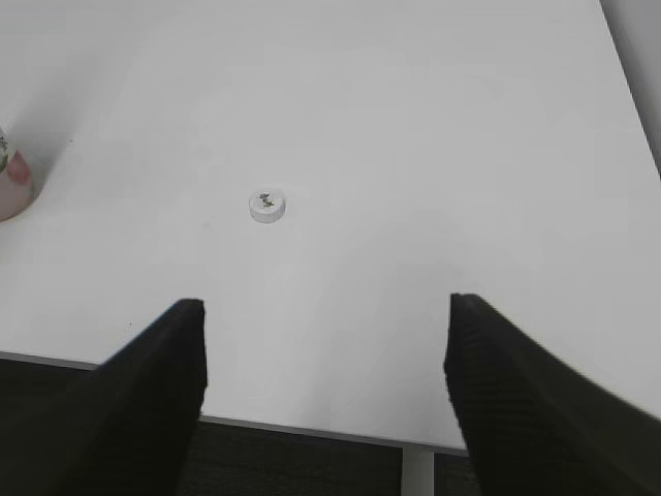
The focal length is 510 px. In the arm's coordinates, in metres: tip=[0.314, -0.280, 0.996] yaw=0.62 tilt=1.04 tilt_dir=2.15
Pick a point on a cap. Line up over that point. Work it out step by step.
Cap: pixel (266, 205)
Where the gripper would land: (299, 491)
Gap right in the image ≈ -0.032 m
Gap up in the image ≈ 0.216 m
Image right, in the arm's axes = (cos(yaw), sin(yaw)) = (cos(0.62), sin(0.62)) = (0.814, 0.581)
Image up, in the arm's axes = (-sin(yaw), cos(yaw)) = (-0.581, 0.814)
Move = gap right × image right + gap up × image up = -0.032 × (0.814, 0.581) + 0.216 × (-0.581, 0.814) = (-0.152, 0.157) m
Target = tip + move = (0.314, -0.280) + (-0.152, 0.157) = (0.162, -0.123) m
Distance to move = √((-0.152)² + 0.157²) = 0.219 m
Already lined up (within 0.02 m)? 0.219 ≥ 0.02, so no
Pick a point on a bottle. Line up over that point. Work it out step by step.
Bottle: pixel (12, 181)
Where the gripper would land: (299, 491)
Gap right in the image ≈ -0.234 m
Gap up in the image ≈ 0.223 m
Image right, in the arm's axes = (cos(yaw), sin(yaw)) = (cos(0.62), sin(0.62)) = (0.814, 0.581)
Image up, in the arm's axes = (-sin(yaw), cos(yaw)) = (-0.581, 0.814)
Move = gap right × image right + gap up × image up = -0.234 × (0.814, 0.581) + 0.223 × (-0.581, 0.814) = (-0.320, 0.046) m
Target = tip + move = (0.314, -0.280) + (-0.320, 0.046) = (-0.006, -0.234) m
Distance to move = √((-0.320)² + 0.046²) = 0.323 m
Already lined up (within 0.02 m)? 0.323 ≥ 0.02, so no
